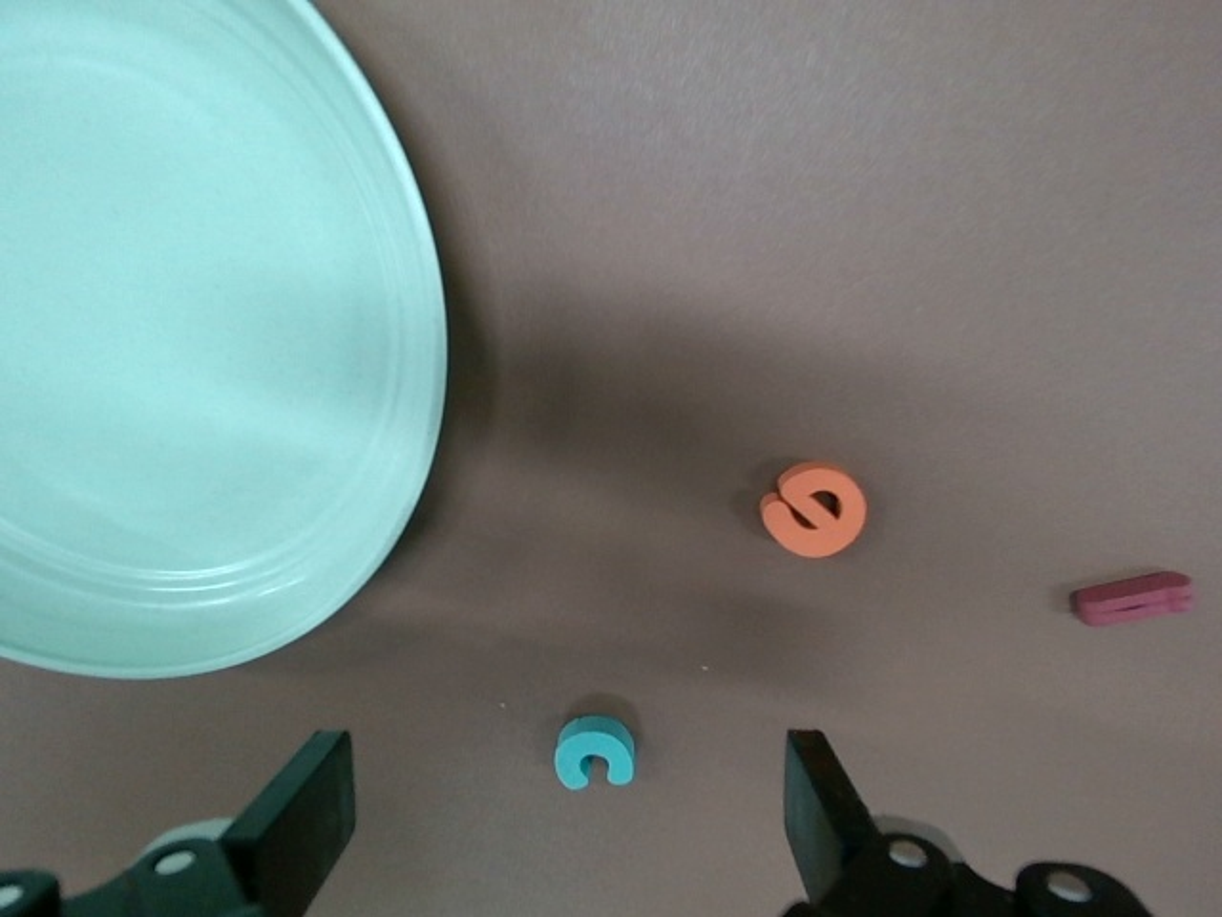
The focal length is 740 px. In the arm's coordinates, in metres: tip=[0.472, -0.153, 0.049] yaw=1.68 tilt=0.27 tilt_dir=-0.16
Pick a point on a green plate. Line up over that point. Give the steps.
Green plate: at (189, 383)
Going straight down, the gripper lands at: (595, 610)
Offset right in the image ≈ -0.108 m
Offset up in the image ≈ 0.070 m
Image right, in the arm's axes = (cos(yaw), sin(yaw)) = (cos(1.68), sin(1.68)) = (-0.109, 0.994)
Image up, in the arm's axes = (-sin(yaw), cos(yaw)) = (-0.994, -0.109)
Move = offset right * image right + offset up * image up = -0.108 * (-0.109, 0.994) + 0.070 * (-0.994, -0.109) = (-0.058, -0.115) m
New position = tip + move = (0.472, -0.153) + (-0.058, -0.115) = (0.414, -0.268) m
Distance to move = sqrt((-0.058)^2 + (-0.115)^2) = 0.129 m
Lined up already (within 0.02 m)? 0.129 >= 0.02, so no
